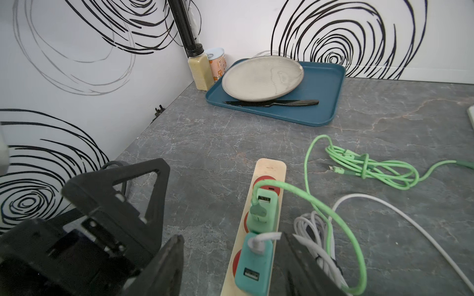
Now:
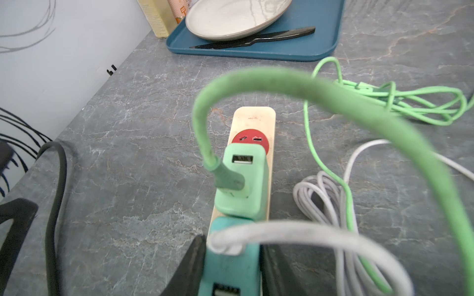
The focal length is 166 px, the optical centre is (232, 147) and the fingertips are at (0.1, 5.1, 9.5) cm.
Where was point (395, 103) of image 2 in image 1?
[370, 169]
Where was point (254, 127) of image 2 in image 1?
[270, 175]
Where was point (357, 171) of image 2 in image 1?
[341, 214]
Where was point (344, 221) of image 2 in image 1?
[325, 247]
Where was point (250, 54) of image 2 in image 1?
[269, 114]
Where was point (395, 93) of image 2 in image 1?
[368, 163]
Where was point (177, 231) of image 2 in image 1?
[208, 241]
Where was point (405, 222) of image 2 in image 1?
[372, 255]
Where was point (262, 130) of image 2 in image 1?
[276, 178]
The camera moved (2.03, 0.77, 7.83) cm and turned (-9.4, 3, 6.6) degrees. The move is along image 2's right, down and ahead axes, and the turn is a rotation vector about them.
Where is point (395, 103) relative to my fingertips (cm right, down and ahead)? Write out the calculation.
Match in image 1: (370, 169)
Lens distortion: small
Without the rotation = (370, 169) rotated by (9.4, -3, -6.6) degrees = (356, 127)
Disparity in x = 356 - 395 = -39 px
Pixels from centre = 356 - 232 = 124 px
Depth = (focal length × move right - pixels from centre × move ahead) / disparity = (166 × 2.03 - 124 × 7.83) / (-39) = (336.98 - 970.92) / (-39) = -633.94 / (-39) = 16.3 cm
Right of the camera ≈ 16.1 cm
Down from the camera ≈ -4.0 cm
Offset = (right, down, depth) - fingertips = (16.1, -4.0, 16.3) - (0.1, 5.1, 9.5) = (16.0, -9.1, 6.8) cm
Between the fingers? no
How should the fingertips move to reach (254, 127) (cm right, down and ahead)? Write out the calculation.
Match in image 1: (270, 175)
Lens distortion: small, but non-square pixels can throw off triangulation
Depth by eye ≈ 16.3 cm
Right of the camera = (x - centre x) × depth / focal length = (254 - 232) × 16.3 / 166 = 2.2 cm
Down from the camera = (y - centre y) × depth / focal length = (127 - 147) × 16.3 / 166 = -2.0 cm
Offset = (right, down, depth) - fingertips = (2.2, -2.0, 16.3) - (0.1, 5.1, 9.5) = (2.1, -7.1, 6.8) cm
Between the fingers? no
